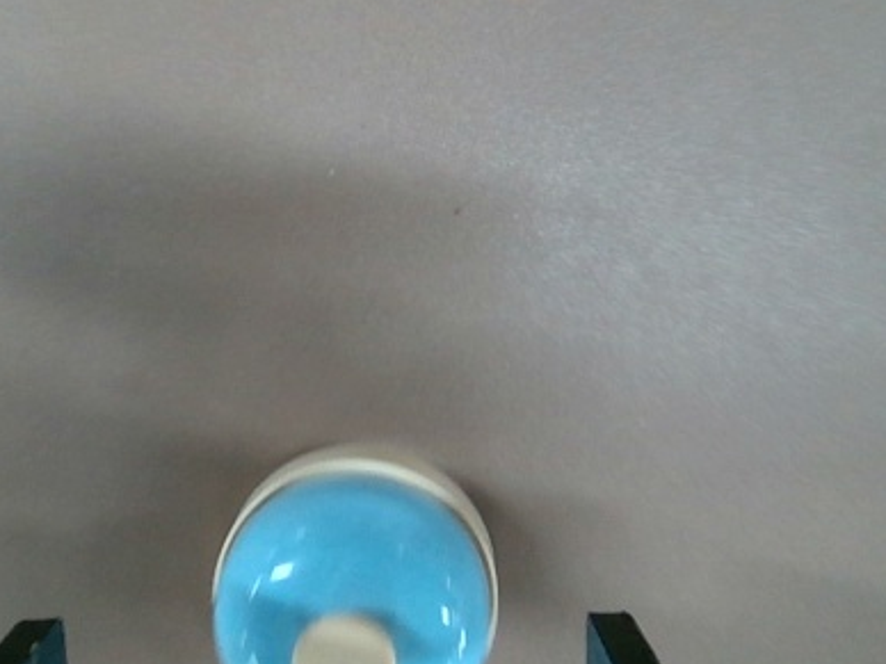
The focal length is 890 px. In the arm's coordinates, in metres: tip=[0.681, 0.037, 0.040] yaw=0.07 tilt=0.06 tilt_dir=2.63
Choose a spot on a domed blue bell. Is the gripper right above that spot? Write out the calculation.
Domed blue bell: pixel (352, 605)
Spot straight below the gripper: (329, 617)
Gap right in the picture ≈ 0.004 m
Gap up in the picture ≈ 0.002 m
Picture right, in the arm's axes = (cos(yaw), sin(yaw)) = (cos(0.07), sin(0.07)) = (0.998, 0.070)
Picture up, in the arm's axes = (-sin(yaw), cos(yaw)) = (-0.070, 0.998)
Move = gap right × picture right + gap up × picture up = 0.004 × (0.998, 0.070) + 0.002 × (-0.070, 0.998) = (0.004, 0.002) m
Target = tip + move = (0.681, 0.037) + (0.004, 0.002) = (0.685, 0.039) m
Length of the move = √(0.004² + 0.002²) = 0.004 m
Lined up (within 0.02 m)? 0.004 < 0.02, so yes
